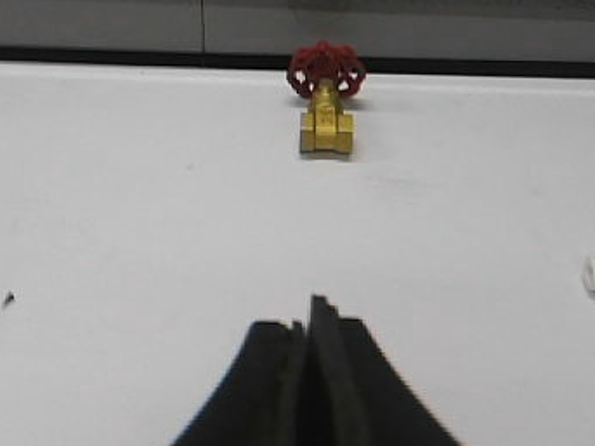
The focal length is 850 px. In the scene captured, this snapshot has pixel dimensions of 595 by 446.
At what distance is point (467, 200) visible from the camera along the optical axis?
51.3cm

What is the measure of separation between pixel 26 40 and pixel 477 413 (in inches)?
16.04

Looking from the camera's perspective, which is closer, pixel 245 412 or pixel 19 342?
pixel 245 412

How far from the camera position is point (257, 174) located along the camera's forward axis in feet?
1.721

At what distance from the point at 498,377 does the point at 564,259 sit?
3.90 inches

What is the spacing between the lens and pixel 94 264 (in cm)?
46.1

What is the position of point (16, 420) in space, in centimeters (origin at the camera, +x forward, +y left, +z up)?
(38.4, 12.4, -8.7)

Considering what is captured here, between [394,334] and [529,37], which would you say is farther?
[529,37]

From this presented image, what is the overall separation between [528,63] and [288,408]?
565mm

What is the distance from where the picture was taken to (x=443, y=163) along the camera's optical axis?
1.772ft

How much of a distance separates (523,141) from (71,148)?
0.960ft

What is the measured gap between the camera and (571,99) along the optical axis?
1.962 feet

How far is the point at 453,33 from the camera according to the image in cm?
60.1

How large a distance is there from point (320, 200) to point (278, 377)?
0.404 meters

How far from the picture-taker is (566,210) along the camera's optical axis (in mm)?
509

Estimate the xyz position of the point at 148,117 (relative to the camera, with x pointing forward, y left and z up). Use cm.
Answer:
(56.7, 10.0, 7.1)

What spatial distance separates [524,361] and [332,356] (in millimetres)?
329

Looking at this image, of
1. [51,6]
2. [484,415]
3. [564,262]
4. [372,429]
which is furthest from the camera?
[51,6]

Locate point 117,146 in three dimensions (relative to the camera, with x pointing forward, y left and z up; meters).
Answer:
(0.542, 0.115, 0.049)

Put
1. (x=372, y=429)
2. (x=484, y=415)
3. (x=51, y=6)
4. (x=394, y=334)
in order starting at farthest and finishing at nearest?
1. (x=51, y=6)
2. (x=394, y=334)
3. (x=484, y=415)
4. (x=372, y=429)

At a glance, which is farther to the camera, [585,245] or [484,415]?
[585,245]

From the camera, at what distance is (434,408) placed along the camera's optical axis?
0.398 meters

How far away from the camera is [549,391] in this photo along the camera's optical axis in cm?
40.6
